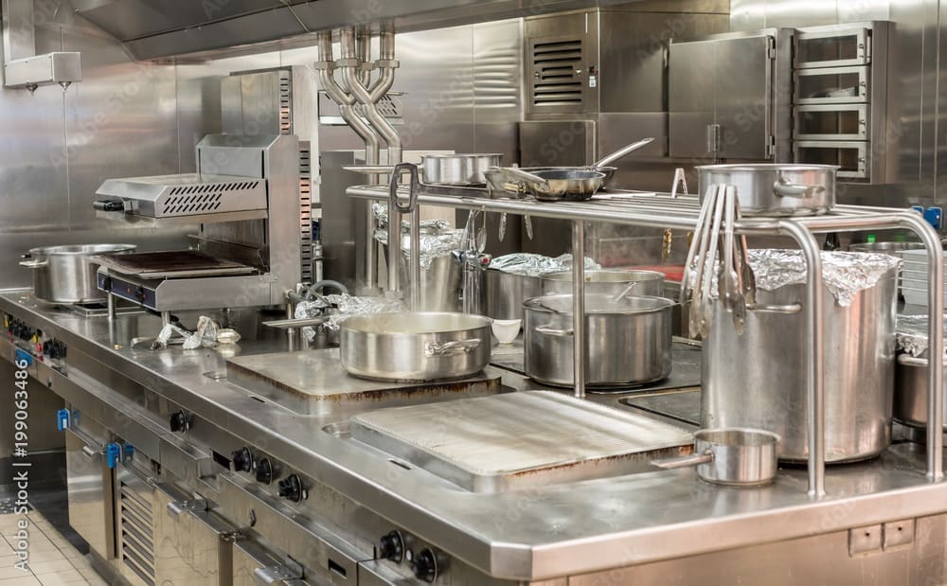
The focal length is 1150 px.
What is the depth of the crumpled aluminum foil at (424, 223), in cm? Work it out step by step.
Edges: (373, 216), (450, 221)
Actual span ≈ 24.8 cm
Apparent span = sqrt((450 - 373)^2 + (221 - 216)^2) = 77 px
Distance = focal length * actual span / apparent span = 1150 * 24.8 / 77 = 370.4 cm
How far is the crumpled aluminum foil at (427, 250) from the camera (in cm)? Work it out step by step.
Edges: (376, 238), (461, 238)
Actual span ≈ 26.0 cm
Apparent span = 461 - 376 = 85 px
Distance = focal length * actual span / apparent span = 1150 * 26.0 / 85 = 351.8 cm
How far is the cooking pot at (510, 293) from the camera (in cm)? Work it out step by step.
Edges: (484, 293), (543, 293)
Actual span ≈ 16.2 cm
Apparent span = 543 - 484 = 59 px
Distance = focal length * actual span / apparent span = 1150 * 16.2 / 59 = 315.8 cm
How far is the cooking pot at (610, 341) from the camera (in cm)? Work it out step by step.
Edges: (523, 339), (672, 342)
Actual span ≈ 33.4 cm
Apparent span = sqrt((672 - 523)^2 + (342 - 339)^2) = 149 px
Distance = focal length * actual span / apparent span = 1150 * 33.4 / 149 = 257.8 cm
